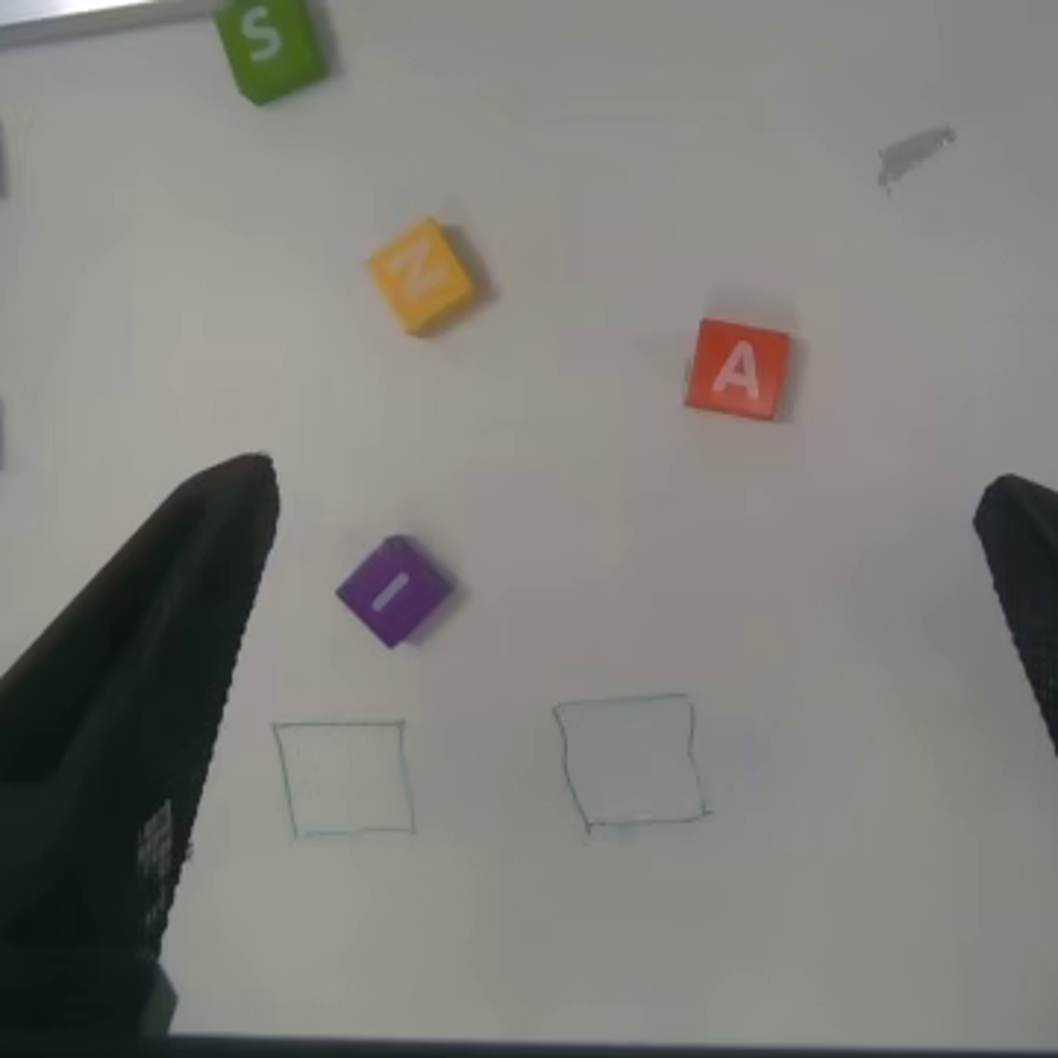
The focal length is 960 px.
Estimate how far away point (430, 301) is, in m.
0.33
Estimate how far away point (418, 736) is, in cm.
36.3
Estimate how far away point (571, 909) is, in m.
0.36
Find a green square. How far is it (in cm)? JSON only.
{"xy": [274, 42], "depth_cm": 33.1}
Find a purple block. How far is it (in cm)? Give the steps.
Location: (398, 586)
Edge pixels: (365, 620), (426, 559)
Size in the image = sqrt((426 - 365)**2 + (620 - 559)**2) = 86 px
True size ~ 3.1 cm
Depth = focal length * true size / size in the image = 960 * 3.1 / 86 = 34.6 cm
